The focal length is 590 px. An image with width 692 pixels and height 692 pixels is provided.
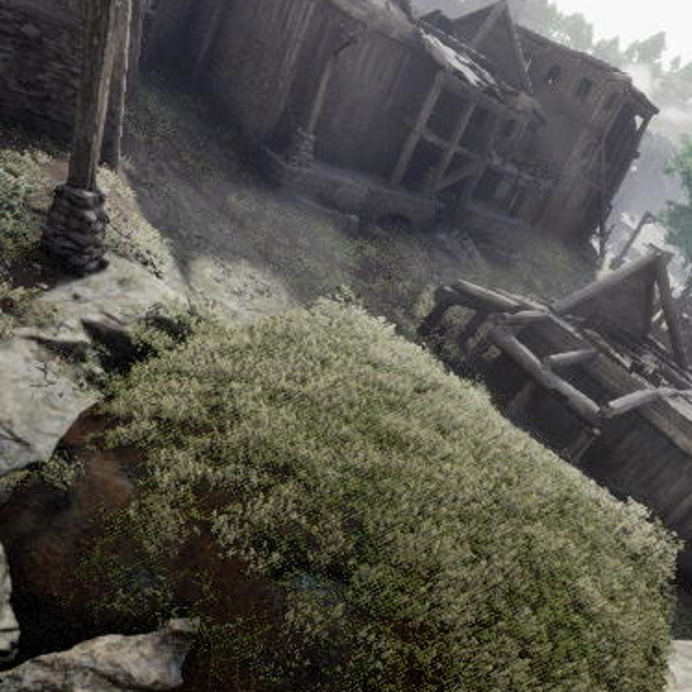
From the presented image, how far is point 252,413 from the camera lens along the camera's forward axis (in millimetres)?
7948

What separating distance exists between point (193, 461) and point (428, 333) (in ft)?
46.3

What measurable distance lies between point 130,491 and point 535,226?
31.7 meters

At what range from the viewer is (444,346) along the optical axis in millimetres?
20853

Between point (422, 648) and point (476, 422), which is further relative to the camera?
point (476, 422)

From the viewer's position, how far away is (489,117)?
30658 mm

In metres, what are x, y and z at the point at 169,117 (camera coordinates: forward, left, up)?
(21.52, 5.57, 7.29)

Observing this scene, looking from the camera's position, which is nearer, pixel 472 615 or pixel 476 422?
pixel 472 615

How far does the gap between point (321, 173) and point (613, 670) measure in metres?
20.6

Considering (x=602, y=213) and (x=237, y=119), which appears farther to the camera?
(x=602, y=213)

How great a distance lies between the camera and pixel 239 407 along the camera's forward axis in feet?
26.9

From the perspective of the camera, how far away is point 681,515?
15.2 metres

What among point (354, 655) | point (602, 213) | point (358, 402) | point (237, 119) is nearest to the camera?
point (354, 655)

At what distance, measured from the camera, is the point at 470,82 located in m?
24.3

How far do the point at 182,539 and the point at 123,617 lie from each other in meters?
0.92

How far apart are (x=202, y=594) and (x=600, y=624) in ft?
16.3

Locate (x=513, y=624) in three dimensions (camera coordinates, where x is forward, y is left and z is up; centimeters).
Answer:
(652, -200, -333)

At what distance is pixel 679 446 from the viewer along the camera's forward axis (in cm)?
1546

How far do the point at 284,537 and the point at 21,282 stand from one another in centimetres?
587

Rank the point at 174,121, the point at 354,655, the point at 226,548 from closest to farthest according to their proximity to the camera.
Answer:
1. the point at 354,655
2. the point at 226,548
3. the point at 174,121

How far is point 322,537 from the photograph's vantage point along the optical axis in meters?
6.82

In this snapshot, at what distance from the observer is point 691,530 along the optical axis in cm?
1498

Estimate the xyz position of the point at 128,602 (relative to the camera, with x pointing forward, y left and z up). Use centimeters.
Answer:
(602, 215, -259)
